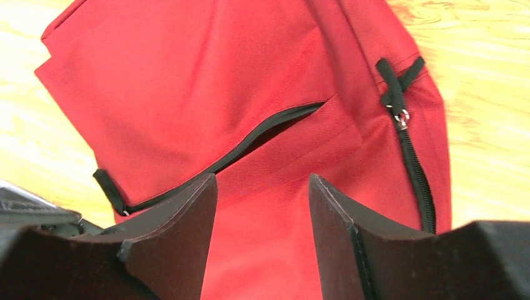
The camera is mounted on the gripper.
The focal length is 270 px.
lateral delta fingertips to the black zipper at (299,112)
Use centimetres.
right: 3.2 centimetres
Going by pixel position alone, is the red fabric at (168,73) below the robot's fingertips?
no
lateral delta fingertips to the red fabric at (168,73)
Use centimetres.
left: 6.9 centimetres
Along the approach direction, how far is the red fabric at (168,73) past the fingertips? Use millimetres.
~99 millimetres
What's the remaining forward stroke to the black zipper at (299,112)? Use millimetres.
~63 millimetres
